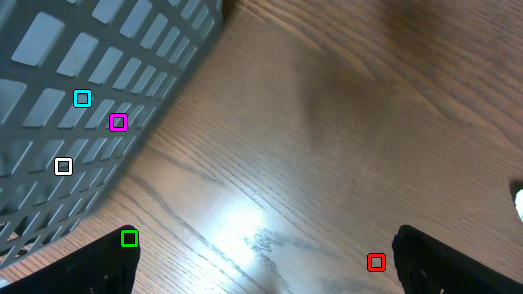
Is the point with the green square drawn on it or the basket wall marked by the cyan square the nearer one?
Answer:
the point with the green square drawn on it
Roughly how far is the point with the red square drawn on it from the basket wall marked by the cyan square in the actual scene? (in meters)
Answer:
It comes to 0.302 m.
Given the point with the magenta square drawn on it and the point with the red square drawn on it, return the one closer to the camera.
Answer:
The nearer one is the point with the magenta square drawn on it.
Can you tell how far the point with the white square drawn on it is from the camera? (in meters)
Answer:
It's 0.195 m away.
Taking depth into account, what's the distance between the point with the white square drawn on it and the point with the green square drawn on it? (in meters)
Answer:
About 0.145 m apart.
